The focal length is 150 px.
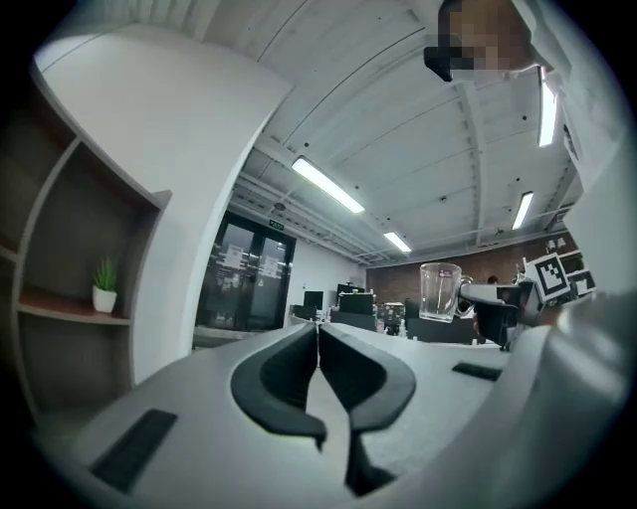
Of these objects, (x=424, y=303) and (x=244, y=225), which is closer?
(x=424, y=303)

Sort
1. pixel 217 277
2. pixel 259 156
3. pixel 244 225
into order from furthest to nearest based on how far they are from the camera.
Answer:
pixel 244 225 > pixel 217 277 > pixel 259 156

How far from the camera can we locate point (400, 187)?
6.837 ft

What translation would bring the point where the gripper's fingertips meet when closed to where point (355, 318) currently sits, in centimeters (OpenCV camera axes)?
(54.0, 91.2, 189.1)

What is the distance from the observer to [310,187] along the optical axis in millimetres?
2394

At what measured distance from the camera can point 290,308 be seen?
3.447 meters

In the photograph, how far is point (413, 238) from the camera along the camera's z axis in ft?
11.661

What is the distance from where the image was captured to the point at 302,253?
3992 mm

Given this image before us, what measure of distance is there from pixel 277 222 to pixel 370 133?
7.162 feet

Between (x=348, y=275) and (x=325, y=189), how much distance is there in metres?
3.637

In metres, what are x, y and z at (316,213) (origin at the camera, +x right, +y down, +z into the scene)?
(-0.027, -0.729, 2.817)

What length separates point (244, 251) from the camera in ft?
10.209

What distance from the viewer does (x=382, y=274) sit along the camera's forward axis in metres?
4.589

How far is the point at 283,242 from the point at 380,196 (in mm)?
2481

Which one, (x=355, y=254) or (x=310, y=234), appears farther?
(x=355, y=254)

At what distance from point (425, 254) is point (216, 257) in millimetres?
5420

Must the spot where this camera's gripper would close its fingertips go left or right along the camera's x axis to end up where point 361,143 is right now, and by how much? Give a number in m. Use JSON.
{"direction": "right", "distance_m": 0.525}

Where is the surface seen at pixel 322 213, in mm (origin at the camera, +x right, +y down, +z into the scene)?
(116, -795, 3075)

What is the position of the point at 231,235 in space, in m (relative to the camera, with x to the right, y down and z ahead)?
(-1.857, -0.348, 2.980)

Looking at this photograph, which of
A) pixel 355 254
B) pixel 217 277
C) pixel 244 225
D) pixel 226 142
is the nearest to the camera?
pixel 226 142

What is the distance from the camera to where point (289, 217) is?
339.4cm

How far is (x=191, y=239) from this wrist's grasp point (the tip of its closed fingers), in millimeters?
537

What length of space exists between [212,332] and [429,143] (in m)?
4.603

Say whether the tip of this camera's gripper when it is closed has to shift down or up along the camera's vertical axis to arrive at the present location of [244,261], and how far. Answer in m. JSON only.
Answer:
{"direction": "down", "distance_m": 0.182}

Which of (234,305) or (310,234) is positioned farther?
(310,234)

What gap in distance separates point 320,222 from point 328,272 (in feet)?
6.016

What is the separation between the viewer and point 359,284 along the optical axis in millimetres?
4954
